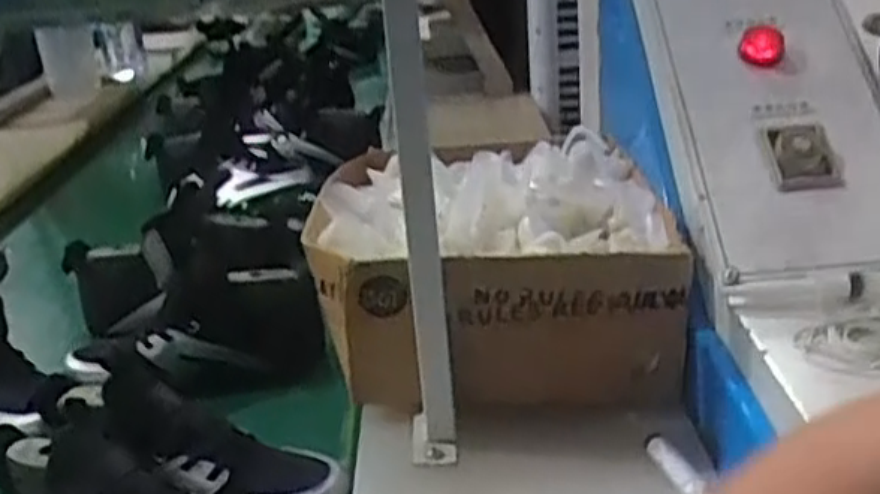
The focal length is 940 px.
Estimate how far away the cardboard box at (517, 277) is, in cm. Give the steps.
Opposite edges: (306, 258), (692, 258)
Real size: about 33.5 cm
Apparent size = 692 - 306 = 386 px
Distance from the camera = focal length * real size / apparent size = 940 * 33.5 / 386 = 81.6 cm
